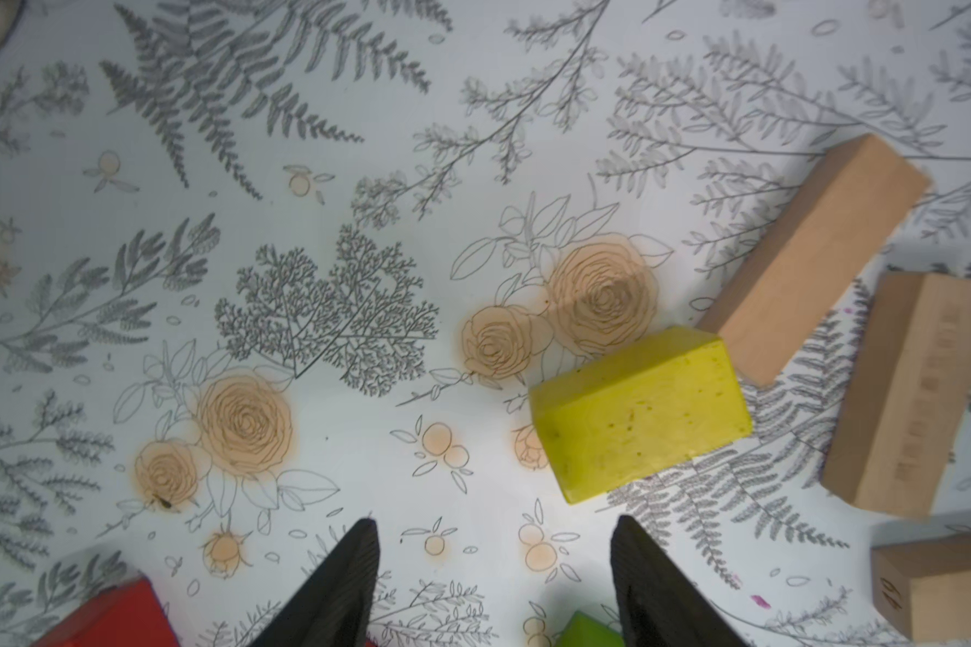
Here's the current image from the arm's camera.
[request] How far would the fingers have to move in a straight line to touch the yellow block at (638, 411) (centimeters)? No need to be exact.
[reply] ~5 centimetres
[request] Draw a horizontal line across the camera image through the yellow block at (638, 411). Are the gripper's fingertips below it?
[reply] yes
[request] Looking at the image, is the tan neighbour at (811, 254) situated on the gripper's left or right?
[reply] right
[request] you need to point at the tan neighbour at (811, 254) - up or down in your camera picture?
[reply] up
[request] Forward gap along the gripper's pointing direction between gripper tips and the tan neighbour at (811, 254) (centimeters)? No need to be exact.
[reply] ~5 centimetres
